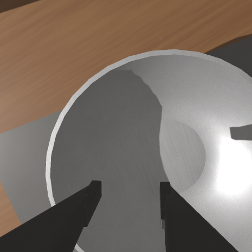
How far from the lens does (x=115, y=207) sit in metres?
0.203

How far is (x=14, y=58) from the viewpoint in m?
0.213

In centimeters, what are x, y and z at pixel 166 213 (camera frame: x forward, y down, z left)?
(10.0, 3.6, -1.7)

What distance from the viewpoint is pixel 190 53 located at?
0.145 meters

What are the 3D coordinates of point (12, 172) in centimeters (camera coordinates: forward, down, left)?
(22.7, 4.1, 9.8)

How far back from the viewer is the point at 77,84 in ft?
0.690

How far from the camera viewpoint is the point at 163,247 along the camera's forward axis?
19.2 centimetres

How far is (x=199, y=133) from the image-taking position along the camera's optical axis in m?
0.199

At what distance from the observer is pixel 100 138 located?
197 millimetres

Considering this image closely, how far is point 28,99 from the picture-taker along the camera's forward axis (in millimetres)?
217

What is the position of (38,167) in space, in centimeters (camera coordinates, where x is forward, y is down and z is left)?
(22.4, 3.6, 7.5)

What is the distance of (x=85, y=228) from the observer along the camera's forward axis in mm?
182
